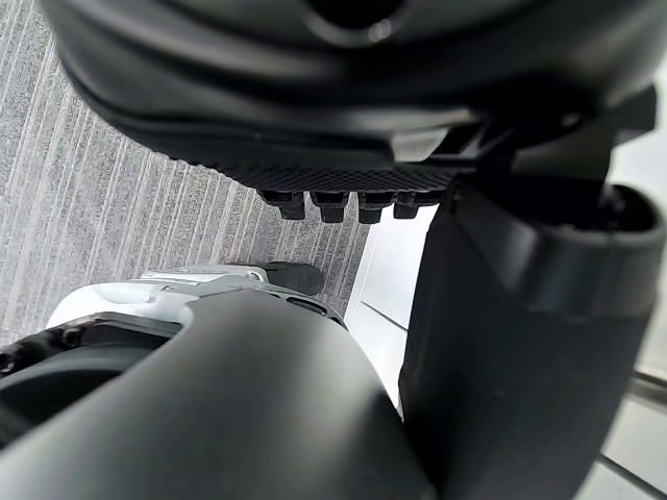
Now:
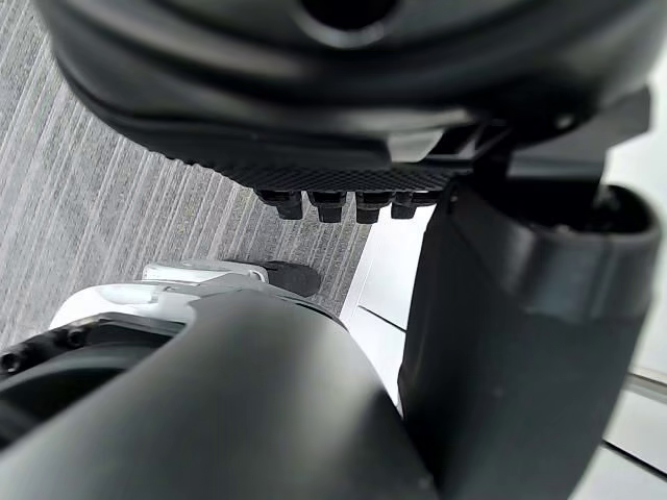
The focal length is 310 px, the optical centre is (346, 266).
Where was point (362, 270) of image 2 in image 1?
[364, 268]
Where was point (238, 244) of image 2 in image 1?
[238, 247]
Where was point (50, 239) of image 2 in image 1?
[61, 255]
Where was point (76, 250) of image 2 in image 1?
[86, 264]
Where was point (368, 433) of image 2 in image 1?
on the gripper
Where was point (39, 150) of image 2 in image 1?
[44, 172]
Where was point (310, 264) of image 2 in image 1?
[311, 262]
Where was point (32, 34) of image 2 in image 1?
[30, 63]
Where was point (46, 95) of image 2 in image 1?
[47, 119]
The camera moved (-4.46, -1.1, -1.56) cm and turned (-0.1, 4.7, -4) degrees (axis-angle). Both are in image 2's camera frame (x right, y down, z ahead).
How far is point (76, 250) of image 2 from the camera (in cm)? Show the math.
In image 1: (86, 264)
Lens distortion: small
With the camera's turn undone = (86, 264) rotated by (0.1, -4.7, 4) degrees = (40, 243)
Disparity in x = 40 - 76 = -36 px
Pixels from centre = 40 - 346 = -306 px
Depth = (focal length × move right - pixels from centre × move ahead) / disparity = (310 × (-4.46) - (-306) × (-1.56)) / (-36) = (-1382.6 - 477.36) / (-36) = -1859.96 / (-36) = 51.7 cm
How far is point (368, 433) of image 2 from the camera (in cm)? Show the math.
In image 1: it moves with the camera, so can't triangulate
Estimated depth ≈ 6.1 cm
